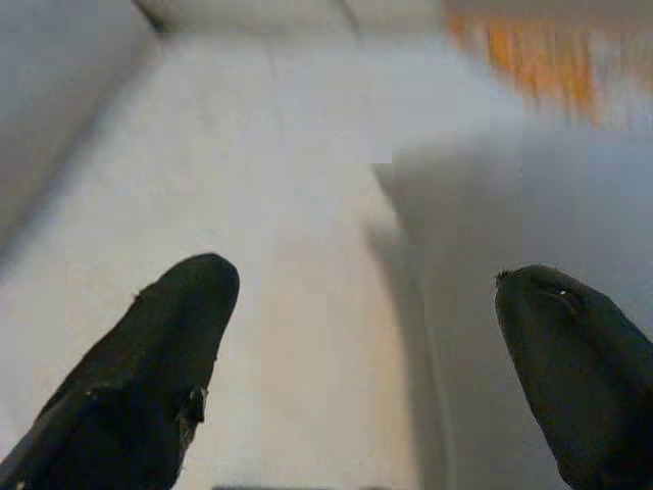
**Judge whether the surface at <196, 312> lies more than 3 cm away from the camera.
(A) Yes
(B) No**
A

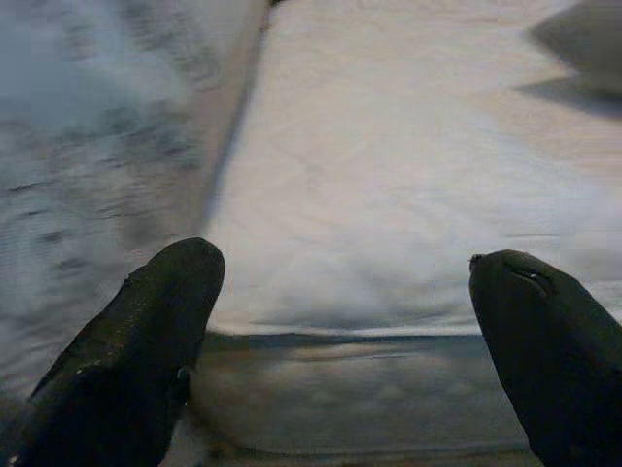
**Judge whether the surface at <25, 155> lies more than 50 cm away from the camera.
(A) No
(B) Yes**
A

